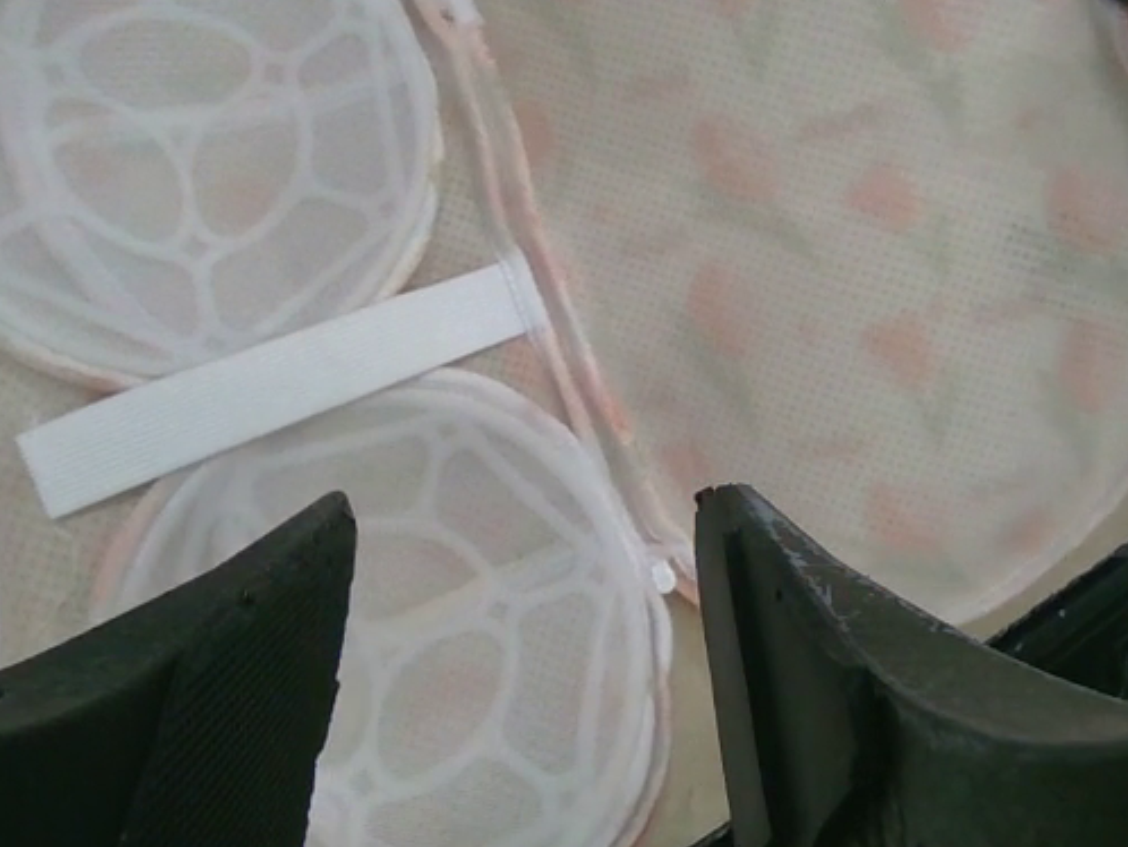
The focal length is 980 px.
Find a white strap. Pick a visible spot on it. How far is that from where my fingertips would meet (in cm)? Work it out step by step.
Where the fingertips would meet: at (540, 507), depth ≈ 14.8 cm
White strap: at (193, 413), depth ≈ 26.1 cm
Forward = object depth - fingertip depth = 26.1 - 14.8 = 11.3 cm
Right of the fingertips ≈ -9.9 cm
Down from the fingertips ≈ -0.6 cm
Distance = sqrt(forward^2 + right^2 + down^2) = sqrt(11.3^2 + (-9.9)^2 + (-0.6)^2) = 15.0 cm
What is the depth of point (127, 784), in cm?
7.0
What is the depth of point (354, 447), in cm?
28.0
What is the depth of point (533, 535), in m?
0.301
